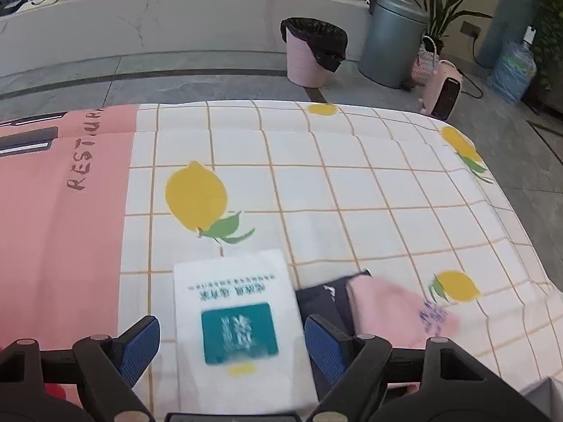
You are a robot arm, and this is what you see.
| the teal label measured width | 3.8 centimeters |
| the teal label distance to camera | 17.3 centimeters |
